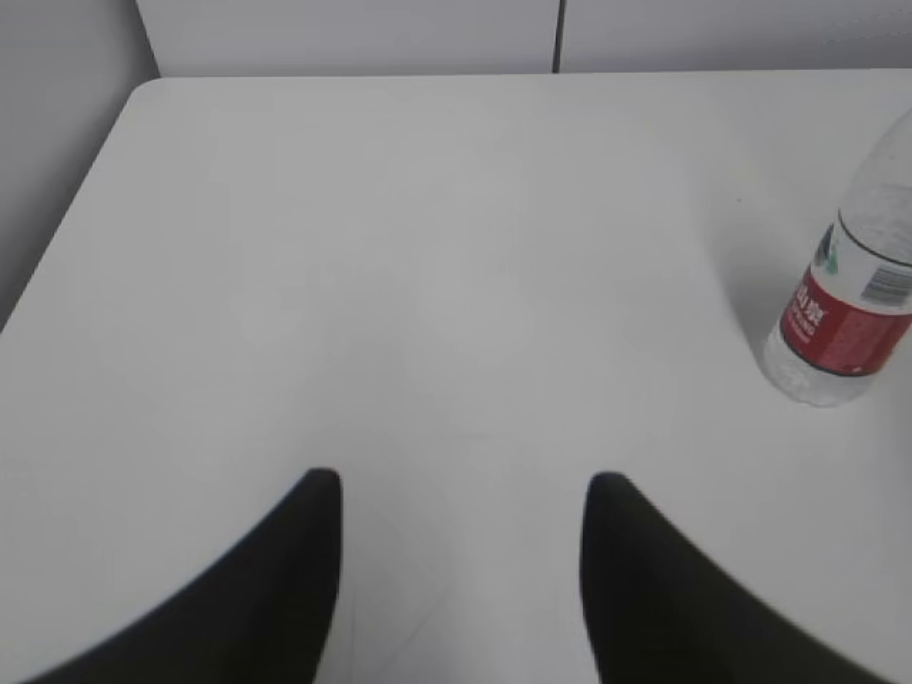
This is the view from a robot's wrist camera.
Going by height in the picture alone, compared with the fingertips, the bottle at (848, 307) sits higher.
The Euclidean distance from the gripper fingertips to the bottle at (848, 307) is 31.8 centimetres.
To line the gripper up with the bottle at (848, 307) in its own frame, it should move 19.9 centimetres right and 5.3 centimetres down.
